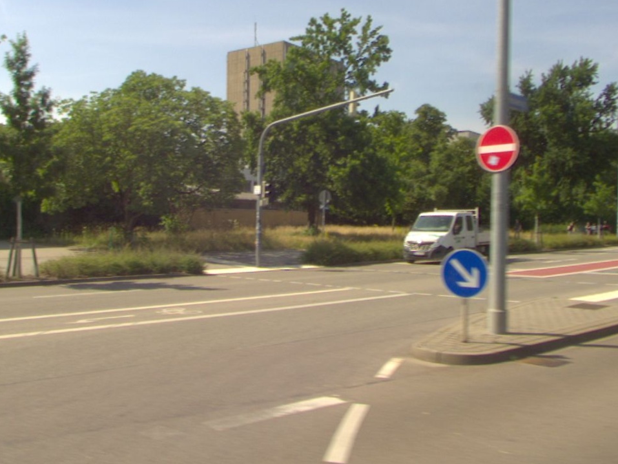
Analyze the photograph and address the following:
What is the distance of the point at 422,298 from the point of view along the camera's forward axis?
14863 mm

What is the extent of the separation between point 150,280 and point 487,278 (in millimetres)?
13162

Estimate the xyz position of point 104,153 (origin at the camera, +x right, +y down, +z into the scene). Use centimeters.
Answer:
(-870, -320, 2603)

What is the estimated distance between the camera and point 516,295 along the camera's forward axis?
15879 mm

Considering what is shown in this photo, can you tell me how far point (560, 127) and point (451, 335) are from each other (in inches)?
2641

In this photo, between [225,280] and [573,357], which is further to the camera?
[225,280]

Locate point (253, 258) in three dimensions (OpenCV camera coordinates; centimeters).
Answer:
(-250, 113, 2790)

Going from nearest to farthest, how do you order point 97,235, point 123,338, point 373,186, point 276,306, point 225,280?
point 123,338 → point 276,306 → point 225,280 → point 97,235 → point 373,186

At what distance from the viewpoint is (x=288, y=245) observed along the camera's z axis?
114 feet

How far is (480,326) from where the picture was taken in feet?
32.1

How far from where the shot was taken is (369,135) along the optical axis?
1614 inches

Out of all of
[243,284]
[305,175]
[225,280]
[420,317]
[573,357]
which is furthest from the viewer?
[305,175]

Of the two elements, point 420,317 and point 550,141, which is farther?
point 550,141

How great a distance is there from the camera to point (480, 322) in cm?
1017

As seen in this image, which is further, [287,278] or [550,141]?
[550,141]

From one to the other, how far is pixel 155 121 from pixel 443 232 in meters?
13.0

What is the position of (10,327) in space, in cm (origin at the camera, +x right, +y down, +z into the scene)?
(-471, 146, 949)

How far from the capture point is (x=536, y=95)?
70811 mm

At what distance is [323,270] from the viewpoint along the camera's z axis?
24709 millimetres

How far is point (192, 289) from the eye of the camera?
54.5ft

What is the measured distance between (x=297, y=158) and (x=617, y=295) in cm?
2530

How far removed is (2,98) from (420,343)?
1422cm

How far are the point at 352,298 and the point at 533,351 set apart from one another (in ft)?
22.0
